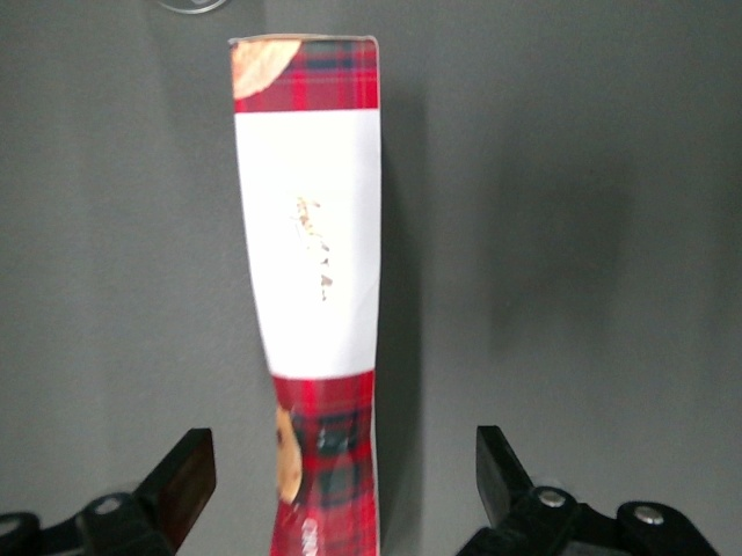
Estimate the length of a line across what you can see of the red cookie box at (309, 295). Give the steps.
Actual size: about 4.3 cm
Edge pixels: (254, 297), (378, 293)
Size in pixels = sqrt((378 - 254)^2 + (297 - 293)^2) = 124 px
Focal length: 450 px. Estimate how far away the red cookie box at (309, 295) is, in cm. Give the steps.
Distance = focal length * actual size / size in pixels = 450 * 4.3 / 124 = 15.6 cm
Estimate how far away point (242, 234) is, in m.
0.217
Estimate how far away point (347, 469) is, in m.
0.164
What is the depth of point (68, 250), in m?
0.221
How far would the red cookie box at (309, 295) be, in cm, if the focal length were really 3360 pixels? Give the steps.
Distance = focal length * actual size / size in pixels = 3360 * 4.3 / 124 = 116.5 cm
